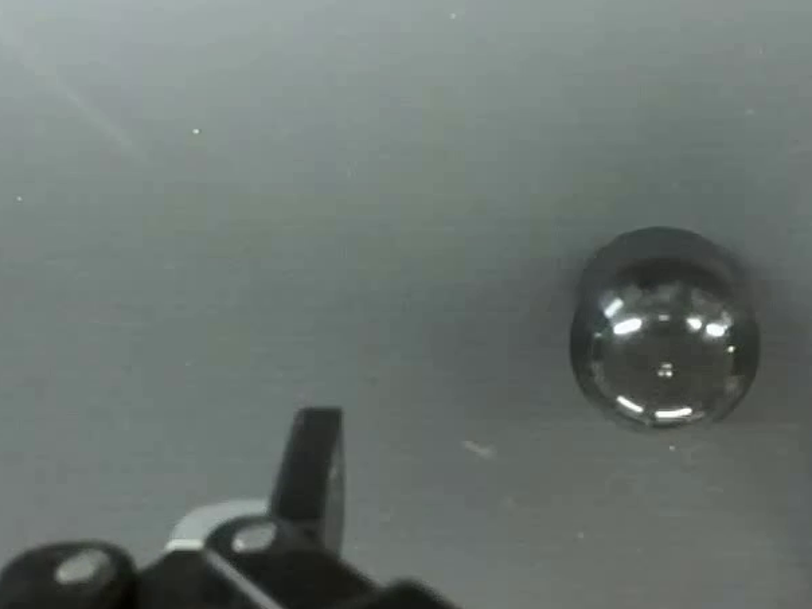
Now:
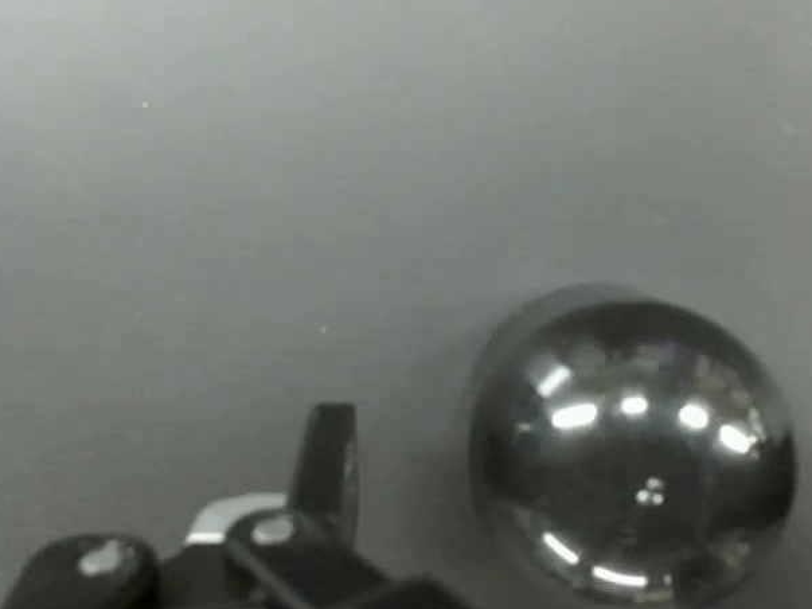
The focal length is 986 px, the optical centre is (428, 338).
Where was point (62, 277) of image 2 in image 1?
[322, 280]
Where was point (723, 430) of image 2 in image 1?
[706, 328]
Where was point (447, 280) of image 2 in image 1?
[549, 242]
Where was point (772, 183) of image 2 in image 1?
[746, 146]
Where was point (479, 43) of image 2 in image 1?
[542, 95]
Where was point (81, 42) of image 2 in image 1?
[304, 142]
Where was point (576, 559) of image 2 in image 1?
[634, 409]
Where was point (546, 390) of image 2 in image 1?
[605, 320]
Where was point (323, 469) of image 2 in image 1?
on the gripper
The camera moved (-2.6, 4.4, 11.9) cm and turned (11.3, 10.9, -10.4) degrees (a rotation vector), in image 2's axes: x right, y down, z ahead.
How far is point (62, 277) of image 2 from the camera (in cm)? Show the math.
In image 1: (322, 280)
Lens distortion: small
Without the rotation = (322, 280) rotated by (-11.3, -10.9, 10.4) degrees = (120, 440)
Shift in y = 440 − 277 = 163 px
Pixels from centre = 440 − 338 = 102 px
Depth = (focal length × move down − pixels from centre × move ahead) / shift = (986 × 4.4 − 102 × 11.9) / 163 = (4338.4 − 1213.8) / 163 = 3124.6 / 163 = 19.2 cm
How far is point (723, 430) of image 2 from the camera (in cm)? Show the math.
In image 1: (706, 328)
Lens distortion: small
Without the rotation = (706, 328) rotated by (-11.3, -10.9, 10.4) degrees = (496, 554)
Shift in x = 496 − 723 = -227 px
Pixels from centre = 496 − 428 = 68 px
Depth = (focal length × move right − pixels from centre × move ahead) / shift = (986 × (-2.6) − 68 × 11.9) / (-227) = (-2563.6 − 809.2) / (-227) = -3372.8 / (-227) = 14.9 cm
